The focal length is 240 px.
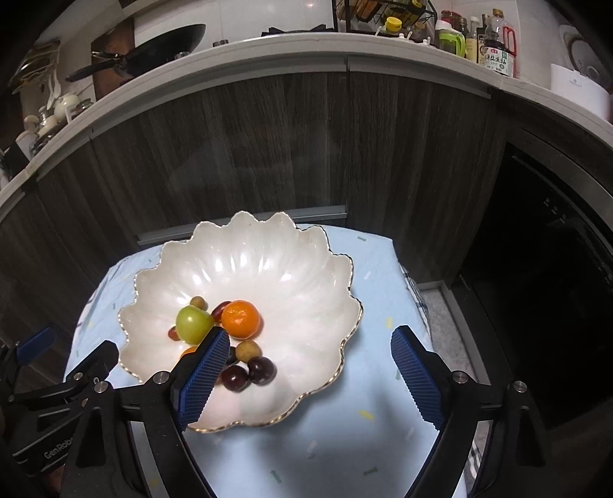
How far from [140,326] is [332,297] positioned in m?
0.243

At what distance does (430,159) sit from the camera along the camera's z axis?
0.460 m

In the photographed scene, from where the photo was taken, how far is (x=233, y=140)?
0.409 m

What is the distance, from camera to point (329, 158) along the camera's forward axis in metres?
0.458

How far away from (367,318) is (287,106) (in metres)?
0.391

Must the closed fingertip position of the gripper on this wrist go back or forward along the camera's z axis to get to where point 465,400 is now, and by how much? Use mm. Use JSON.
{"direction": "back", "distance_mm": 74}

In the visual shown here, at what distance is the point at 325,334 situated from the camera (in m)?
0.246

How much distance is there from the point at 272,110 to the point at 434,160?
0.374 meters

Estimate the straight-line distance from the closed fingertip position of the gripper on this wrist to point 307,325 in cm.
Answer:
14.8

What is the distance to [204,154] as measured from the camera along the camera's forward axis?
420 mm

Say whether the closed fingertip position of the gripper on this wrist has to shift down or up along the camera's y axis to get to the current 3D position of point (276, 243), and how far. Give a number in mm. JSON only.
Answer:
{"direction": "up", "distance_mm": 64}

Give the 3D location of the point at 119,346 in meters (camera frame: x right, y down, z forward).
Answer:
(-0.284, 0.122, 0.251)

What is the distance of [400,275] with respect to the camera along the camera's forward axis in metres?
0.310

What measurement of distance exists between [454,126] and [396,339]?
1.761 ft

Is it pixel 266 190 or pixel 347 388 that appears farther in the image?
pixel 266 190

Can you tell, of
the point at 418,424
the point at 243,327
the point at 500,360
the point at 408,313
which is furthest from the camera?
the point at 500,360

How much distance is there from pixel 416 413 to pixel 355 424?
0.063 m

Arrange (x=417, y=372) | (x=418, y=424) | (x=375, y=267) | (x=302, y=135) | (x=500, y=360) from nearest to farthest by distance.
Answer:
1. (x=417, y=372)
2. (x=418, y=424)
3. (x=375, y=267)
4. (x=302, y=135)
5. (x=500, y=360)

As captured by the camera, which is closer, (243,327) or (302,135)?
(243,327)

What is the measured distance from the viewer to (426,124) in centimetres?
39.9

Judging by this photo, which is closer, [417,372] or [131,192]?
[417,372]

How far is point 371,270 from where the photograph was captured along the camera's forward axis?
1.065 ft

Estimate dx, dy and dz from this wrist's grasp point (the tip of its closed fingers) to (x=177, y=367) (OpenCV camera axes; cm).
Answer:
(-5.1, 0.3, -5.6)

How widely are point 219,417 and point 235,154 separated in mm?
454

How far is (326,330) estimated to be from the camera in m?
0.250

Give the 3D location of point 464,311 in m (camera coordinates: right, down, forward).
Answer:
(0.523, 0.161, 0.672)

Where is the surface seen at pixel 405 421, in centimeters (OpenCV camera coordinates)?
(9.5, 15.7, 18.4)
